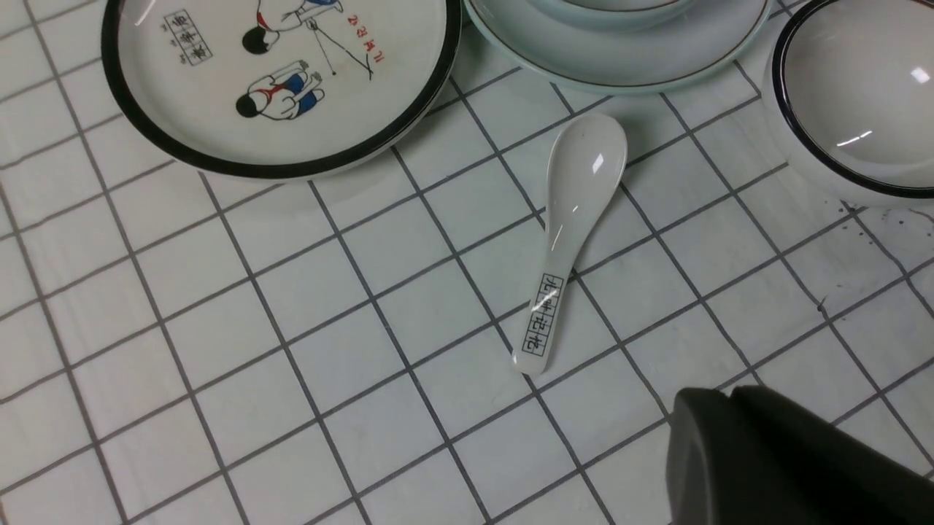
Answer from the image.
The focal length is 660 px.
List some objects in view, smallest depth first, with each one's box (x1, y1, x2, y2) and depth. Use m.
white bowl black rim: [771, 0, 934, 199]; 0.313 m
white ceramic spoon: [512, 114, 628, 376]; 0.329 m

